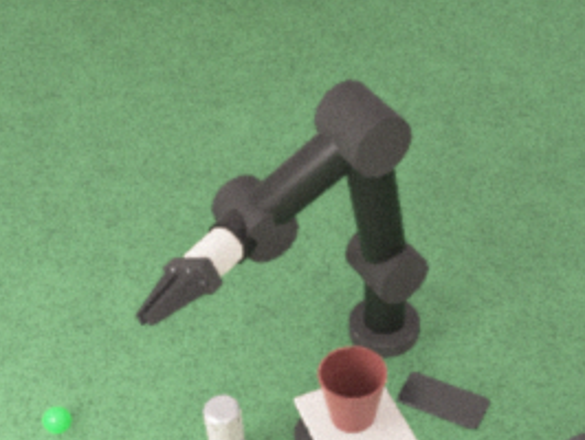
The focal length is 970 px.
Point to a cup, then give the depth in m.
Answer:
(352, 381), 1.267 m

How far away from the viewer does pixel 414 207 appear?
193.8 cm

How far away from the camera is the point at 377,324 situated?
5.360 ft

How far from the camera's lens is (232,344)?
1693 mm

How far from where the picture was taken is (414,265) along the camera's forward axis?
1.536m

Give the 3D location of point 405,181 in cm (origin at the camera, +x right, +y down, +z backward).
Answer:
(23.3, -7.9, -199.9)

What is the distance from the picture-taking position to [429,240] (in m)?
1.865

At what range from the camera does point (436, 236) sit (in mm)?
1874

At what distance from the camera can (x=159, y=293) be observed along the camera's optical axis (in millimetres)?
1387

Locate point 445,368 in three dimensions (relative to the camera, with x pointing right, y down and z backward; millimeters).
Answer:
(261, 253, -1629)

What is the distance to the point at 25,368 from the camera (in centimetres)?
167.5

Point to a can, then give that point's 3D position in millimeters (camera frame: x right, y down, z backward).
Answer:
[225, 432], at (-100, 313, -1423)
